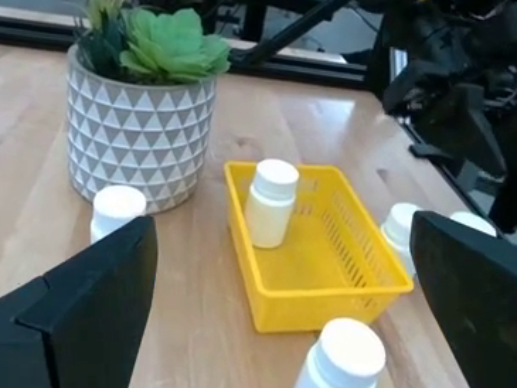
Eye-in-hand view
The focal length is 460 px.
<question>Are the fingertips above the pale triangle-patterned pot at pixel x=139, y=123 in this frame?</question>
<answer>No.</answer>
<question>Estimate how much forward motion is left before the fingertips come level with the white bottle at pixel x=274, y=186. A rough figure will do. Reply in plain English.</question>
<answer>Approx. 249 mm.</answer>
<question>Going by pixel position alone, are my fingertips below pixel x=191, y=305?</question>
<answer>No.</answer>
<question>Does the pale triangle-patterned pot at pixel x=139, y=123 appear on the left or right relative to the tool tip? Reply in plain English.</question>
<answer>My answer: left.</answer>
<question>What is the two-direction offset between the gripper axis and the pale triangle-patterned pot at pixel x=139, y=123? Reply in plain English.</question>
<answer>It's 91 mm left and 52 mm down in the gripper's frame.</answer>
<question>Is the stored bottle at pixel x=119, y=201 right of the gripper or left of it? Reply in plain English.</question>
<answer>Left, I think.</answer>
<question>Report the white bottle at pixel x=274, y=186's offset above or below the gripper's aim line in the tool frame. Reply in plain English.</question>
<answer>The TCP, moving up or down in the gripper's own frame to center on the white bottle at pixel x=274, y=186, needs to go 104 mm down.</answer>
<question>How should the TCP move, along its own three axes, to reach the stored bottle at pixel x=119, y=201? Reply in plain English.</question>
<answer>The fingertips will meet the stored bottle at pixel x=119, y=201 after a gripper-frame move of 94 mm left, 89 mm down and 191 mm forward.</answer>
